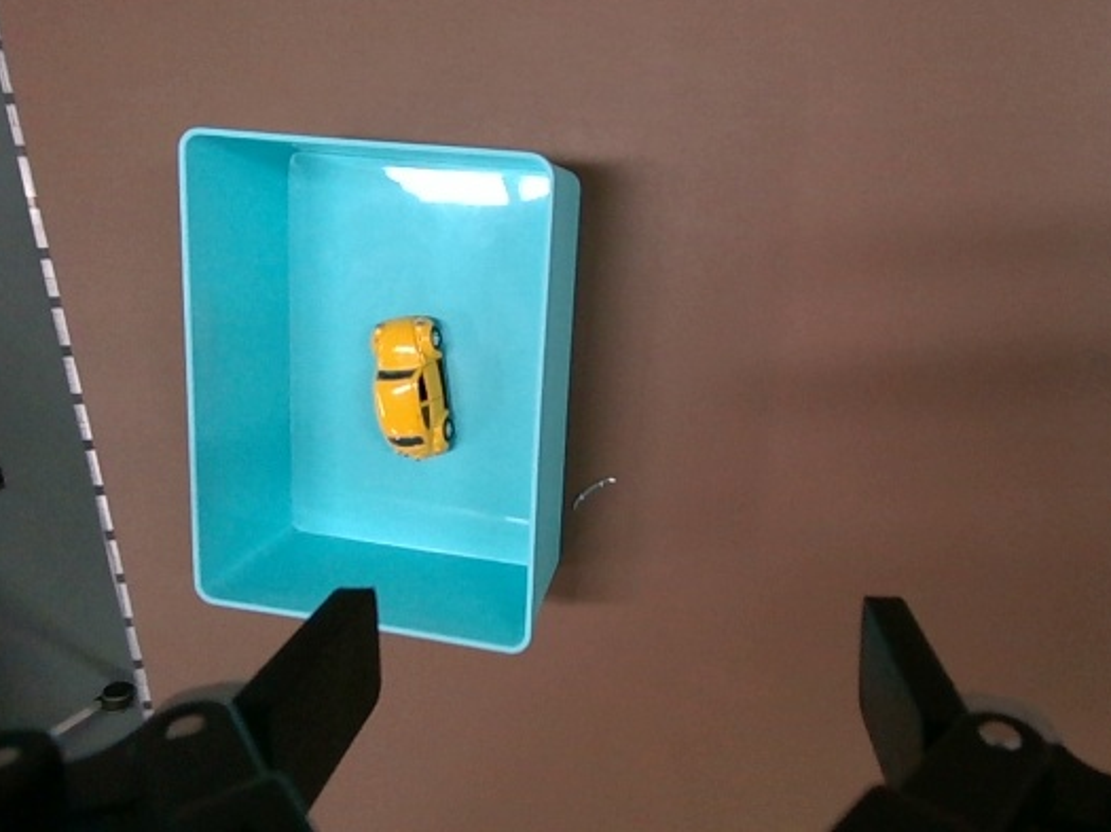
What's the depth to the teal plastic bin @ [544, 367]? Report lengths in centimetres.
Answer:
52.1 cm, roughly.
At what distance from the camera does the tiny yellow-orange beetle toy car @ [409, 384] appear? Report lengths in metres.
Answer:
Depth: 0.587 m.
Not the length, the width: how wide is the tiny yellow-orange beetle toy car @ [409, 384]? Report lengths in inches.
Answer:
Around 1.9 in, I'd say.
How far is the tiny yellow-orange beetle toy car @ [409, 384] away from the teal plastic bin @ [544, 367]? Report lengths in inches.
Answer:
approx 5.0 in
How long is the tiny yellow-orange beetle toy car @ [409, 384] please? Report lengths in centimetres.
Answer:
Roughly 10.4 cm at its longest.
